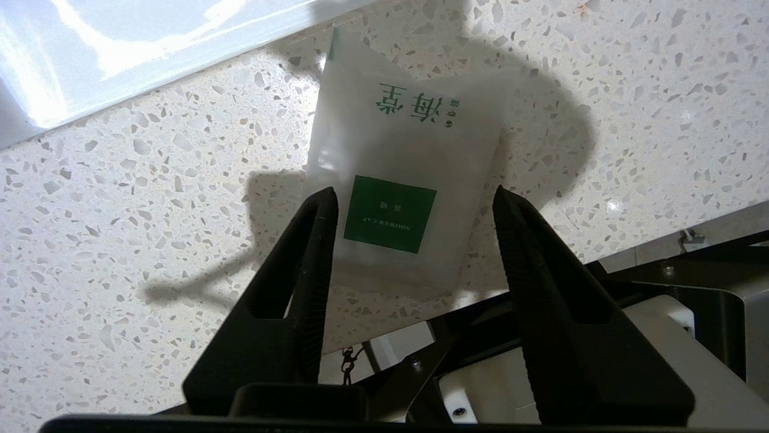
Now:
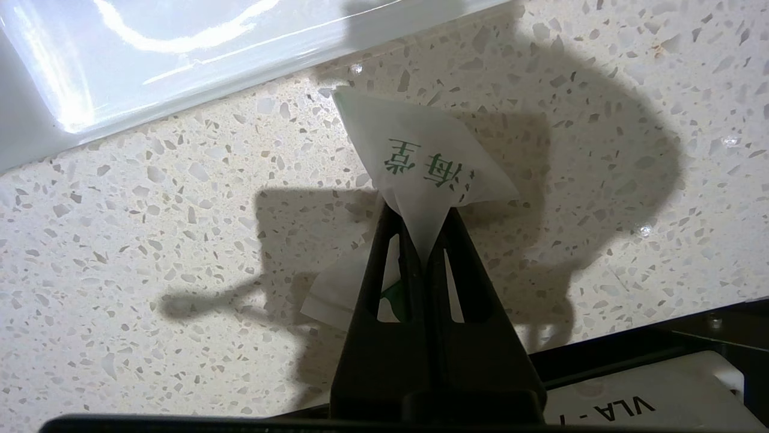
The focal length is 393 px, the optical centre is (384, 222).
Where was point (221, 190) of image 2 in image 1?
[204, 158]
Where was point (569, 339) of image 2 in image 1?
hidden
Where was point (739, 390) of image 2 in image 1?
[690, 326]
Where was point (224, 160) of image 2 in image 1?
[206, 129]
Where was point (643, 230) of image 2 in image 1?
[585, 172]
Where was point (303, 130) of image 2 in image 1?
[277, 97]
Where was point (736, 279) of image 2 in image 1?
[668, 212]
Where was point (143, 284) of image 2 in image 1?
[136, 254]
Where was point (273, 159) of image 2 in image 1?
[251, 125]
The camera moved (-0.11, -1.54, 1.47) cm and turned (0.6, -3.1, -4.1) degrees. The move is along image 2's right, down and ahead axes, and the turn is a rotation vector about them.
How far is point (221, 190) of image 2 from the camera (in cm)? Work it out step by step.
In image 1: (204, 158)
Lens distortion: small
Without the rotation = (204, 158) rotated by (-0.6, 3.1, 4.1) degrees = (234, 152)
Shift in y = 152 − 190 = -38 px
Pixels from centre = 152 − 222 = -70 px
Depth = (focal length × move down − pixels from centre × move ahead) ÷ shift = (393 × (-1.54) − (-70) × 1.47) ÷ (-38) = (-605.22 − (-102.9)) ÷ (-38) = -502.32 ÷ (-38) = 13.2 cm
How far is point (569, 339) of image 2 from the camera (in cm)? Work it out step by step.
In image 1: hidden, so can't triangulate
Estimated depth ≈ 15.7 cm
